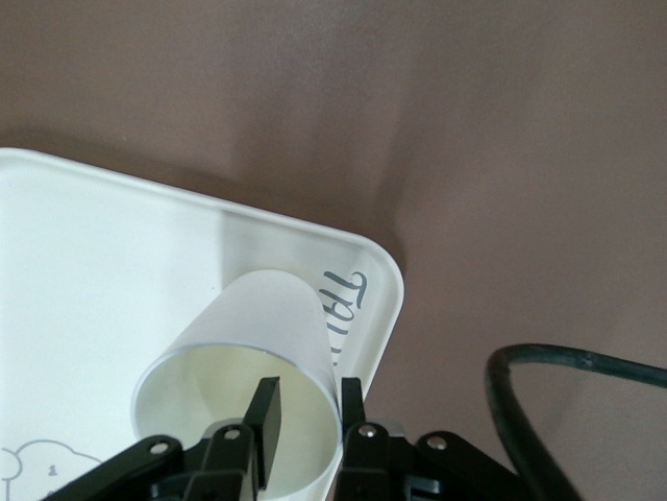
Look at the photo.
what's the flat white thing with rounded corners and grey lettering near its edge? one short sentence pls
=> it's a white tray.
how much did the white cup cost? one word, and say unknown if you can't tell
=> unknown
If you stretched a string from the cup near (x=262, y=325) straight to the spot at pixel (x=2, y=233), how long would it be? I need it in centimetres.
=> 15.3cm
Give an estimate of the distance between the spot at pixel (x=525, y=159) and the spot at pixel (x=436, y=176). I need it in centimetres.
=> 4.5cm
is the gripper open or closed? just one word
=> open
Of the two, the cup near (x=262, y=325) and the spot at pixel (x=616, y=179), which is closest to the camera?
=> the cup near (x=262, y=325)
